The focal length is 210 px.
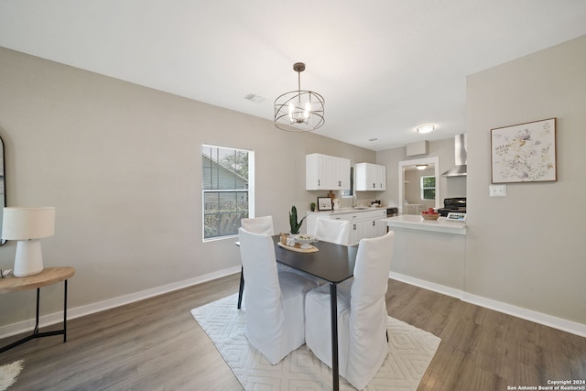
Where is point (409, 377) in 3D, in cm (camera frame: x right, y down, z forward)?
(79, 123, 144)

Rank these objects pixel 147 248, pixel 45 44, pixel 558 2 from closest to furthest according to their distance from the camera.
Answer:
1. pixel 558 2
2. pixel 45 44
3. pixel 147 248

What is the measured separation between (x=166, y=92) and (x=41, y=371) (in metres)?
2.86

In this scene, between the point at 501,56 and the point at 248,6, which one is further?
the point at 501,56

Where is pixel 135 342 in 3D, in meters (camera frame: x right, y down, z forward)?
(-1.34, 1.25, 1.83)

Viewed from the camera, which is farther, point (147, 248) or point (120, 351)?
point (147, 248)

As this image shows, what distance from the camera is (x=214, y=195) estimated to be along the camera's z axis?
3.31m

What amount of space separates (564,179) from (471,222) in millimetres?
804

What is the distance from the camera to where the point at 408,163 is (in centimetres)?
563

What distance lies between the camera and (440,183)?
16.8 feet

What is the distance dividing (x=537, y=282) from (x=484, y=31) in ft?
7.73

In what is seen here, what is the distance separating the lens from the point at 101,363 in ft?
5.28

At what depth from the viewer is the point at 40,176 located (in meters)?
2.04

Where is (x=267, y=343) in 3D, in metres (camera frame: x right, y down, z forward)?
(-0.19, 1.10, 1.59)

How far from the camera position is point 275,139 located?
3.88 metres

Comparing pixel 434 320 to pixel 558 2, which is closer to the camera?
pixel 558 2

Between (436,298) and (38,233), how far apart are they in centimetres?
392

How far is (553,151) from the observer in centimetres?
198

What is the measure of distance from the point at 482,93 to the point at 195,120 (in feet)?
11.5

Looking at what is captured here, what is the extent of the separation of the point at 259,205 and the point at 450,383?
9.67 ft

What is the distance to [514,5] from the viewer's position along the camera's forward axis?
153 cm

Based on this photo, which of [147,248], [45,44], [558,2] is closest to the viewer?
[558,2]

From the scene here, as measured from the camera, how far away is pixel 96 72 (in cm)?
231
